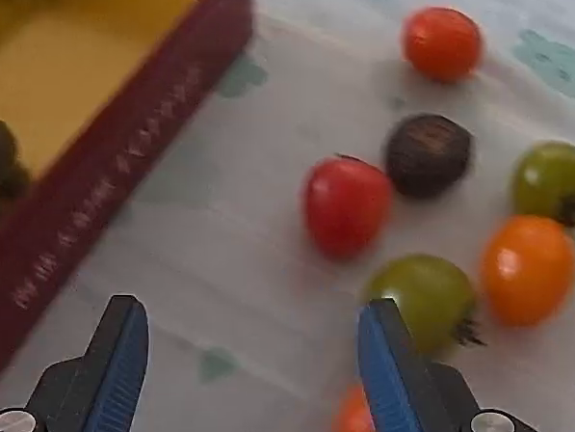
<question>Making a two-panel strip of the dark wrinkled fruit seen at (426, 150) and the orange-red tomato seen at (527, 277) arranged as they are in the photo, which panel goes on the right, the dark wrinkled fruit seen at (426, 150) or the orange-red tomato seen at (527, 277)?</question>
<answer>the orange-red tomato</answer>
<question>If the robot exchanged the positions of the orange-red tomato seen at (527, 277) and the red tomato seen at (345, 198), would the orange-red tomato seen at (527, 277) appear on the right or left of the red tomato seen at (345, 198)?</question>
<answer>left</answer>
